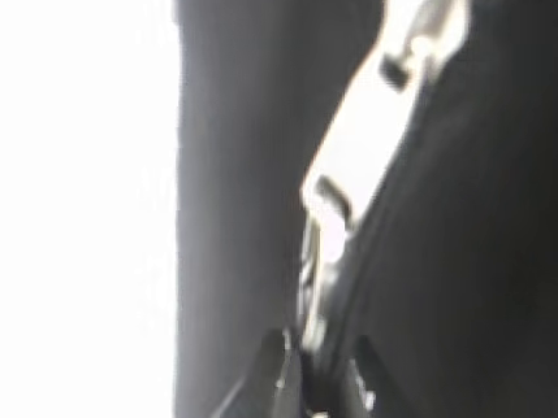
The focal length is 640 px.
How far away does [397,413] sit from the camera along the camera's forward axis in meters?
0.09

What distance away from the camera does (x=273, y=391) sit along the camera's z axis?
0.09 m

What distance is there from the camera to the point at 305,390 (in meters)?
0.10

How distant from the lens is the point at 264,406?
0.292 ft

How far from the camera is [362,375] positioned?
97 mm
